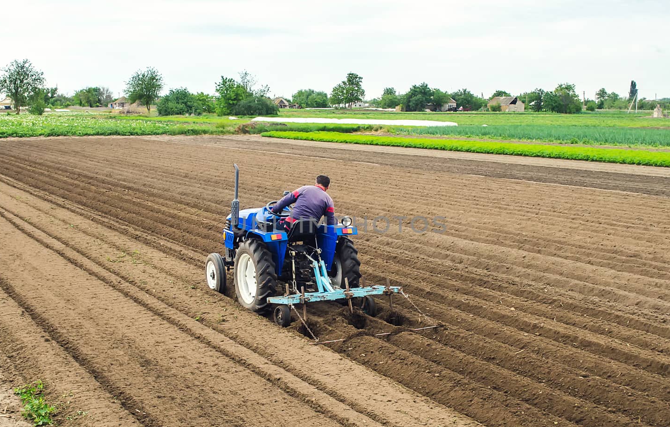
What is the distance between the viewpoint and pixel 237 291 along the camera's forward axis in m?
7.79

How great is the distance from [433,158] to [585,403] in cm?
2177

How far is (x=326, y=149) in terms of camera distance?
32361 millimetres

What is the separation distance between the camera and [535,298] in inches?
318

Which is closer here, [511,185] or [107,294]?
[107,294]

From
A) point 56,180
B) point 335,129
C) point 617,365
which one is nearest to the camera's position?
point 617,365

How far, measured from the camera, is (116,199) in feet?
52.0

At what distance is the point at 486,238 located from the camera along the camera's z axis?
11.4m

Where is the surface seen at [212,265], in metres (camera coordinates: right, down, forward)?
(-1.58, 0.67, 8.42)

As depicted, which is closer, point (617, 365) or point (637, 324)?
point (617, 365)

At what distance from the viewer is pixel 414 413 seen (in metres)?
5.11

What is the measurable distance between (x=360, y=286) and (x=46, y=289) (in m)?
4.02

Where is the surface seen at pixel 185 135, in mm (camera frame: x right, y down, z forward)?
(-9853, -5125, 42981)

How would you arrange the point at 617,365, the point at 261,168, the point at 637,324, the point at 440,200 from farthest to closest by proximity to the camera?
the point at 261,168, the point at 440,200, the point at 637,324, the point at 617,365

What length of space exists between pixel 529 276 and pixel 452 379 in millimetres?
3757

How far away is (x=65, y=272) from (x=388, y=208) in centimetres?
750

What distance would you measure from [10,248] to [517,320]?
7.98 meters

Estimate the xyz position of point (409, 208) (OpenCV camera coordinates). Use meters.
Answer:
(1.67, -0.10, 14.54)

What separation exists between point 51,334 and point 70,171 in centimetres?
1549

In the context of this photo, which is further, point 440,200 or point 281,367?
point 440,200

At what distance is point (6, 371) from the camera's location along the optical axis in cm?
581

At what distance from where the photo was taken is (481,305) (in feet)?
25.3

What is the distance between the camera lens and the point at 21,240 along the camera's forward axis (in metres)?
11.1
